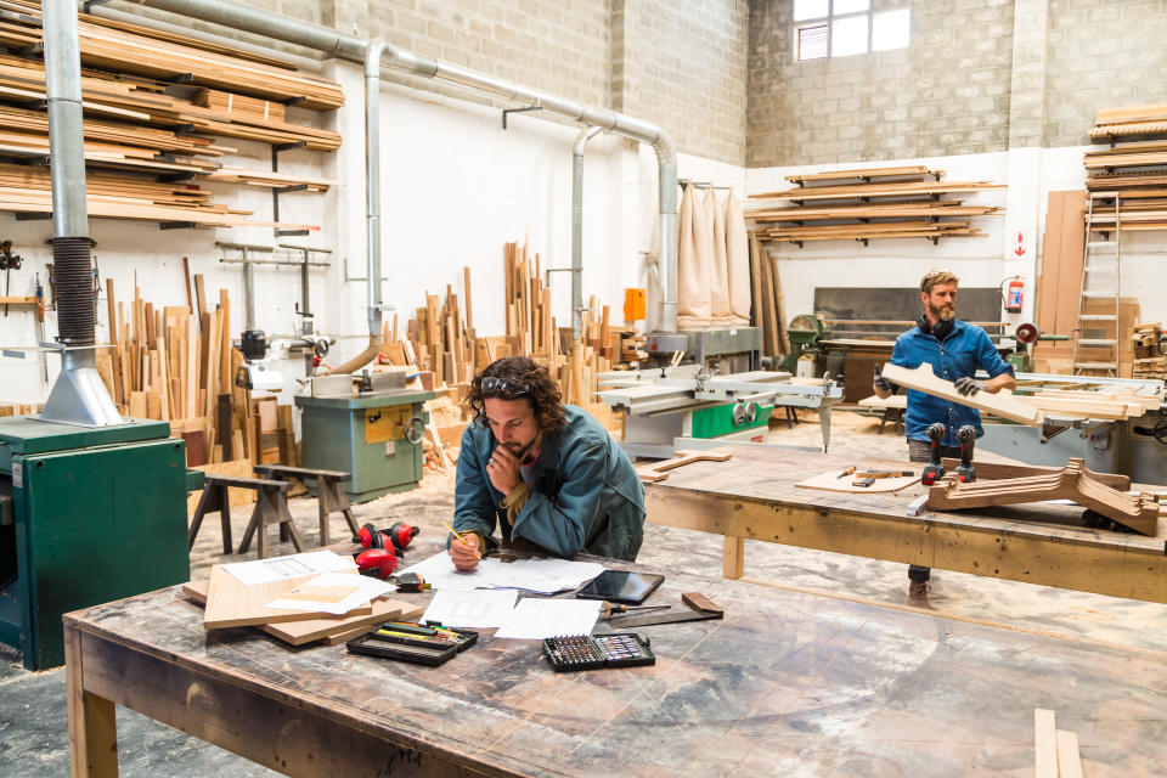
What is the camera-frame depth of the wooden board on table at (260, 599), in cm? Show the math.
Edge pixels: (205, 599), (368, 600)
True size parallel to the image plane ≈ 30.8 cm
Size in pixels = √((368 - 205)² + (600 - 599)²) = 163 px
Focal length ≈ 910 px
Depth = focal length · true size / size in pixels = 910 · 30.8 / 163 = 172.0 cm
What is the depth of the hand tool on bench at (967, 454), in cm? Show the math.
Edge pixels: (967, 425), (965, 482)
True size parallel to the image plane ≈ 18.0 cm
Size in pixels = √((967 - 965)² + (482 - 425)²) = 57 px
Depth = focal length · true size / size in pixels = 910 · 18.0 / 57 = 287.4 cm
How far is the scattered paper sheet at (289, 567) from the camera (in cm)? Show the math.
Edge pixels: (230, 575), (353, 560)
True size parallel to the image plane ≈ 27.4 cm
Size in pixels = √((353 - 230)² + (575 - 560)²) = 124 px
Depth = focal length · true size / size in pixels = 910 · 27.4 / 124 = 201.1 cm
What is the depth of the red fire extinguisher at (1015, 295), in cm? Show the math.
Edge pixels: (1015, 276), (1013, 313)
True size parallel to the image plane ≈ 36.5 cm
Size in pixels = √((1015 - 1013)² + (313 - 276)²) = 37 px
Depth = focal length · true size / size in pixels = 910 · 36.5 / 37 = 897.7 cm
